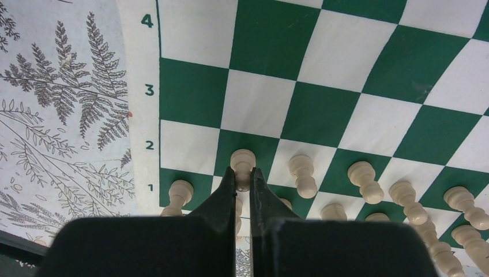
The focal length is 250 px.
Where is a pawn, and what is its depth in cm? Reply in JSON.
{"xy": [360, 170], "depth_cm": 15.7}
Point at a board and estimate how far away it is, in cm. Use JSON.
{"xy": [343, 82], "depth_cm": 13.5}
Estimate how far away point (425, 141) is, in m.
0.153
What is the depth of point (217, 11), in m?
0.119
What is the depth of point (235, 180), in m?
0.116
